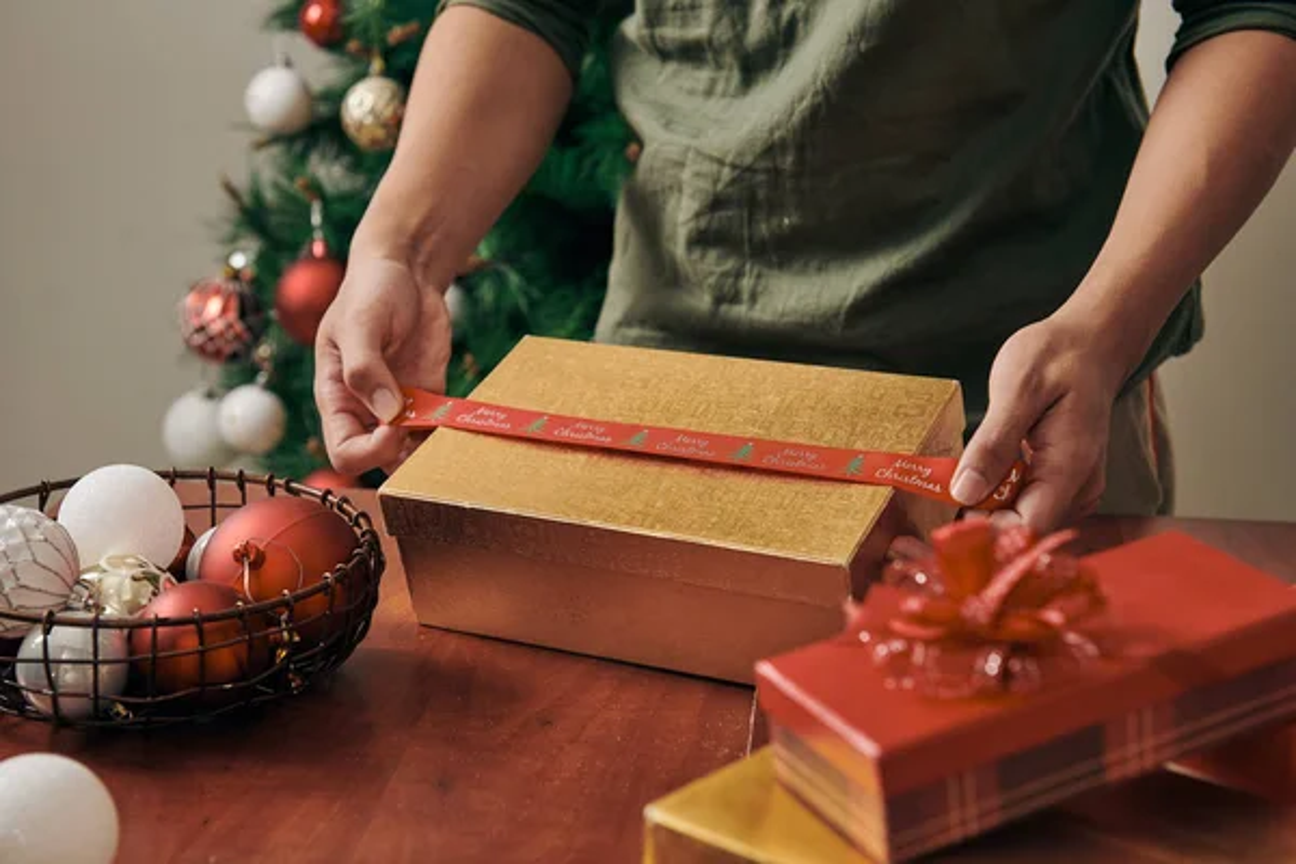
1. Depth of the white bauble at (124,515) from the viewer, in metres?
Somewhere near 1.30 m.
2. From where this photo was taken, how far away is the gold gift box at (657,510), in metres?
Looks like 1.30 m.
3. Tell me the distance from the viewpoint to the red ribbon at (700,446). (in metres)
The depth is 1.34 m.
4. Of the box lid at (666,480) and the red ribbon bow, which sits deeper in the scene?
The box lid is further.
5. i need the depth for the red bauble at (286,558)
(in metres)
Close to 1.27 m.
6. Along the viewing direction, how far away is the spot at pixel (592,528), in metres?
Close to 1.30 m.
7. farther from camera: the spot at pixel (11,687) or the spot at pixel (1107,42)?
The spot at pixel (1107,42) is the more distant one.
